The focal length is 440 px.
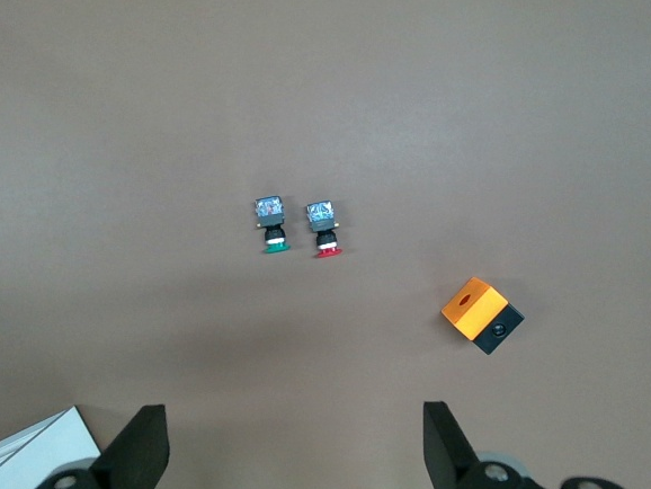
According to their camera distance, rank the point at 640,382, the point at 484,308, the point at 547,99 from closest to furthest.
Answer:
the point at 484,308
the point at 547,99
the point at 640,382

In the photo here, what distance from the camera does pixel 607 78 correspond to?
60.9cm

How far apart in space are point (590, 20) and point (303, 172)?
1.470ft

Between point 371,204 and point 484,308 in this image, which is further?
point 371,204

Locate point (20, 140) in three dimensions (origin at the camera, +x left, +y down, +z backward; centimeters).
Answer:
(44.6, -15.2, -63.3)

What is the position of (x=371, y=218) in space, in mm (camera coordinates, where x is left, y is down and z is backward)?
(-67, -39, -640)

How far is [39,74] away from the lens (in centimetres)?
62.3

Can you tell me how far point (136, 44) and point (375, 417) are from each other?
2.147ft

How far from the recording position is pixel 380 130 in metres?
0.624

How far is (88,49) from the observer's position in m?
0.618

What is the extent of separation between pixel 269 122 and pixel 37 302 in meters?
0.449

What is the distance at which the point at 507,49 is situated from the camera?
1.993ft

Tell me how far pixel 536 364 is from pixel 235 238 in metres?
0.495

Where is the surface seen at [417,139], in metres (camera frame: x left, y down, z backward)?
(-0.131, -0.150, -0.625)

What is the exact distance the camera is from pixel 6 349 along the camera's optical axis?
67.0cm

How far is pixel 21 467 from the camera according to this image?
0.540 m

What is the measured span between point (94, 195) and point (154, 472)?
1.969 feet

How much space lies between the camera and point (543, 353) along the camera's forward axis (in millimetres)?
658

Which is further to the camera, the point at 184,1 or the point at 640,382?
the point at 640,382

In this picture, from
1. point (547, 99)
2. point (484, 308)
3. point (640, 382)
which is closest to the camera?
point (484, 308)

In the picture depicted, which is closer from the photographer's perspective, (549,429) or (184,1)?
(184,1)

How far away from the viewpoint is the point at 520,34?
23.81 inches

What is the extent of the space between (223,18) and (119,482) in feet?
2.066
